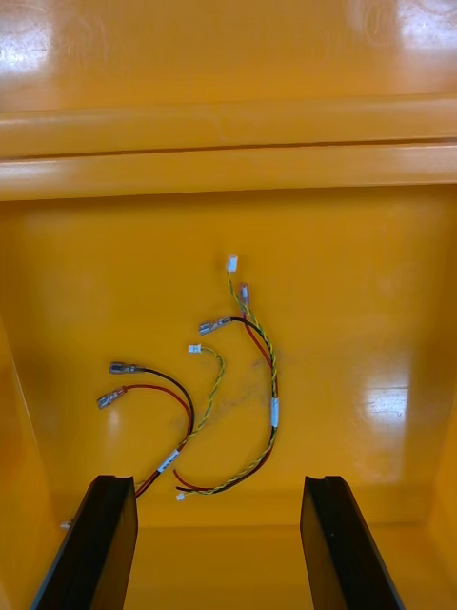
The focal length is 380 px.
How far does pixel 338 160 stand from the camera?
0.142 m

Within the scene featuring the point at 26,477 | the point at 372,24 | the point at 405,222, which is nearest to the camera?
the point at 372,24

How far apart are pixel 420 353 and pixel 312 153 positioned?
167 millimetres

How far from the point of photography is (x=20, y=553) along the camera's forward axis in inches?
9.99

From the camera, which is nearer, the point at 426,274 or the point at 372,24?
the point at 372,24

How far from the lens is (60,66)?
0.184m

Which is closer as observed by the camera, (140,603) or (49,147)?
(49,147)

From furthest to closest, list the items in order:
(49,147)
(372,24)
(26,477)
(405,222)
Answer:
(26,477), (405,222), (372,24), (49,147)

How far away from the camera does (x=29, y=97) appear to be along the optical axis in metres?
0.188

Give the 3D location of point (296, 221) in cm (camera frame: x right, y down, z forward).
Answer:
(4.3, -4.7, 21.2)

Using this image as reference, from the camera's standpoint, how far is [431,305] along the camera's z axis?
9.14 inches

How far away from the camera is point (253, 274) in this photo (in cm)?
22.4

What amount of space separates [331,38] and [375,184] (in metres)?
0.088

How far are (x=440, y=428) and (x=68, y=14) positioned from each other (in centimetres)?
33.6

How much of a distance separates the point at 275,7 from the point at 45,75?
11.7 centimetres

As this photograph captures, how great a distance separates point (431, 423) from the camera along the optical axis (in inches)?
10.47

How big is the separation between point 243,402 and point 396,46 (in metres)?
0.219

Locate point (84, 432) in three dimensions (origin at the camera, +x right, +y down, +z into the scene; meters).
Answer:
(-0.097, 0.091, 0.267)

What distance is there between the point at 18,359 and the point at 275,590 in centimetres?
24.2

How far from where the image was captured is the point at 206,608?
25.9cm

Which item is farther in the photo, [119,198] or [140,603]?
[140,603]

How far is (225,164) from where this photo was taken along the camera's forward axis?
14.2 cm

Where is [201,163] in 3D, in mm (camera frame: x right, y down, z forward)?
(-7, -53, 142)
